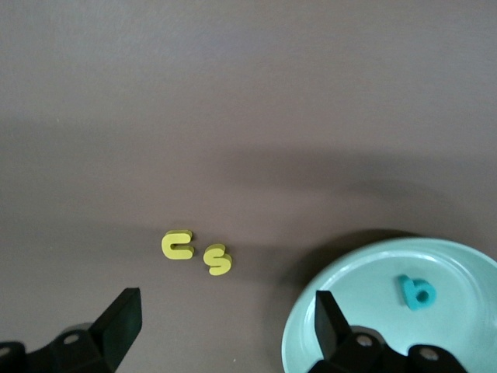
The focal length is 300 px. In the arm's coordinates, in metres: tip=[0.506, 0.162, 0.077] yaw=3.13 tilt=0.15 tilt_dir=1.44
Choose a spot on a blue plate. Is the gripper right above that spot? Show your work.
Blue plate: at (460, 322)
Spot straight below the gripper: (238, 233)
Error right in the image ≈ 0.195 m
Error up in the image ≈ -0.086 m
Image right, in the arm's axes = (cos(yaw), sin(yaw)) = (cos(3.13), sin(3.13)) = (-1.000, 0.012)
Image up, in the arm's axes = (-sin(yaw), cos(yaw)) = (-0.012, -1.000)
Move = error right × image right + error up × image up = 0.195 × (-1.000, 0.012) + (-0.086) × (-0.012, -1.000) = (-0.194, 0.088) m
Target = tip + move = (0.506, 0.162) + (-0.194, 0.088) = (0.312, 0.250) m
Length of the move = √((-0.194)² + 0.088²) = 0.213 m
Lined up (within 0.02 m)? 0.213 ≥ 0.02, so no
